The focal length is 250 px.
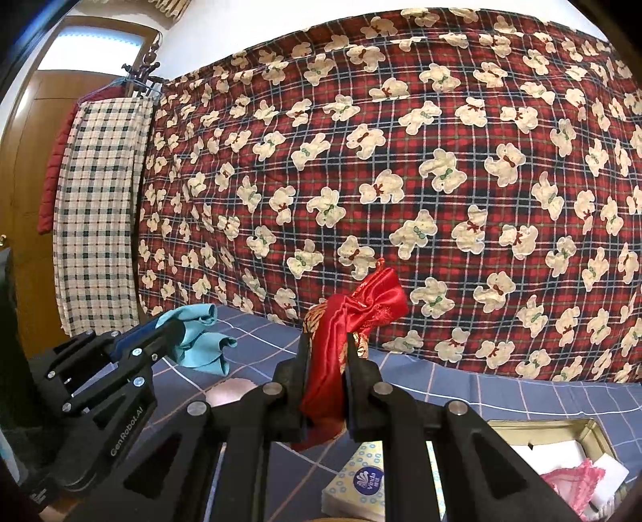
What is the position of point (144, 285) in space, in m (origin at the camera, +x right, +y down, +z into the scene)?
(-0.674, 0.033, 0.749)

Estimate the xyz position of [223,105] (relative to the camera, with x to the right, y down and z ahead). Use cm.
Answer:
(-27.8, -47.3, 52.1)

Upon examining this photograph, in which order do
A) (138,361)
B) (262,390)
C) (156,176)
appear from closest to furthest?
(262,390), (138,361), (156,176)

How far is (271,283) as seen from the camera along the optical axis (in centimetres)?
51.5

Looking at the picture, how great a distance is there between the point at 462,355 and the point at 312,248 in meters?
0.341

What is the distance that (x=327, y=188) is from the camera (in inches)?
16.33

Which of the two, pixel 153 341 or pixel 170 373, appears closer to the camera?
pixel 153 341

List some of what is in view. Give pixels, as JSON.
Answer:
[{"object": "red pouch", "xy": [341, 353]}, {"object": "open gold box", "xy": [554, 426]}]

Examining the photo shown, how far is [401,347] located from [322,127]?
440mm

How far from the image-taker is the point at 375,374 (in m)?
0.087

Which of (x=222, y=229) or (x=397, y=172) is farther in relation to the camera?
(x=222, y=229)

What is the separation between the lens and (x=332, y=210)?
0.411 m

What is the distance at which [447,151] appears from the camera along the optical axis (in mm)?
314

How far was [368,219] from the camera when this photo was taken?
1.281 ft

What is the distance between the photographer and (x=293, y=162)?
0.426 meters

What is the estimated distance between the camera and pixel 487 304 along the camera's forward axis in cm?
34.0

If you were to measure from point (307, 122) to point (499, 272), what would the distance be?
44.4 cm

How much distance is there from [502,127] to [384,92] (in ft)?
0.724
